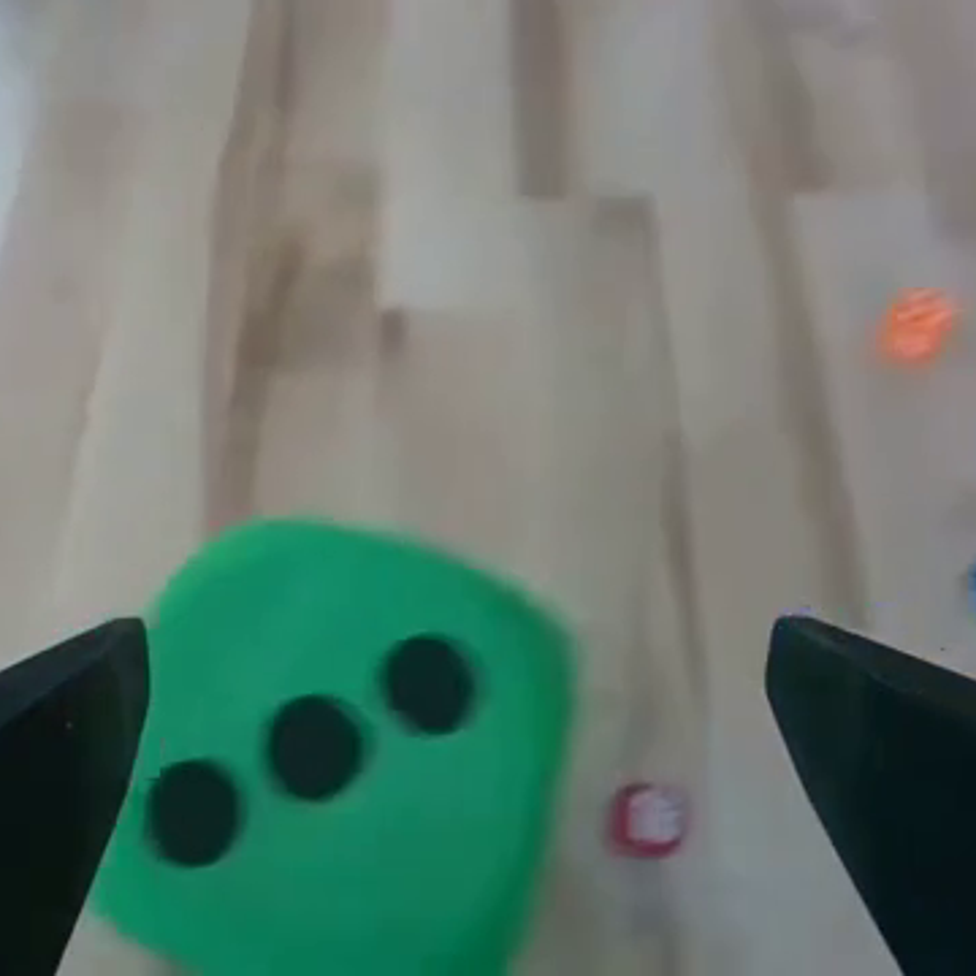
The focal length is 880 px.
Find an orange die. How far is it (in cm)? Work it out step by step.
Position in the image: (923, 313)
Opposite edges: (899, 360), (935, 290)
Size in pixels = √((935 - 899)² + (360 - 290)²) = 79 px
Real size ≈ 2.1 cm
Distance = focal length · real size / size in pixels = 880 · 2.1 / 79 = 23.4 cm
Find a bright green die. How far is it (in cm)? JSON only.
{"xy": [332, 836], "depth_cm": 13.7}
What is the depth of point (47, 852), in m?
0.081
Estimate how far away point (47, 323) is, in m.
0.284
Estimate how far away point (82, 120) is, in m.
0.323
